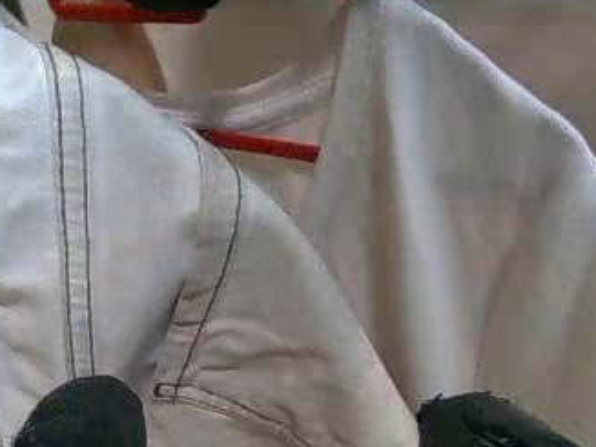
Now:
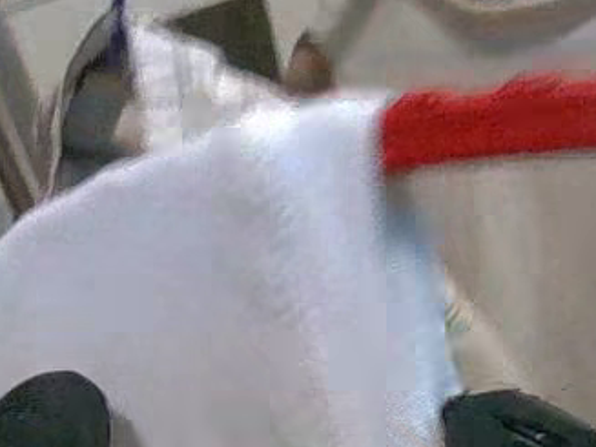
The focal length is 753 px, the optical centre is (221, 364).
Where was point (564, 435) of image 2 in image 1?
on the gripper
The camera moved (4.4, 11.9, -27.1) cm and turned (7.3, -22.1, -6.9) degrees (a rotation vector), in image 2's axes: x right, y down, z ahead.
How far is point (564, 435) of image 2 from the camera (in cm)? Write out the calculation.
Same point in image 1: it moves with the camera, so can't triangulate
Depth by eye ≈ 8.2 cm
